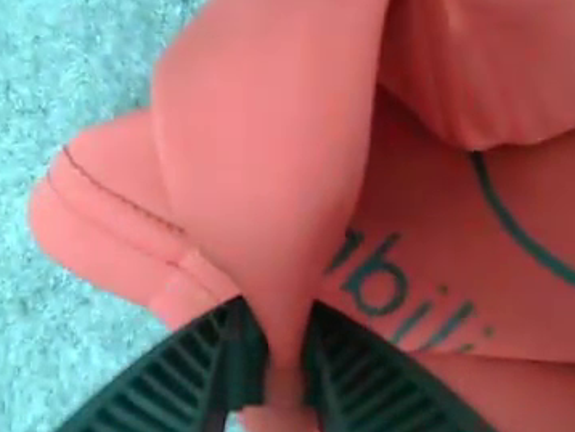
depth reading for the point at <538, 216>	0.15 meters
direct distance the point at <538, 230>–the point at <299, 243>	0.06 meters
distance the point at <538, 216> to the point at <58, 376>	0.12 meters
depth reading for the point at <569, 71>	0.14 meters
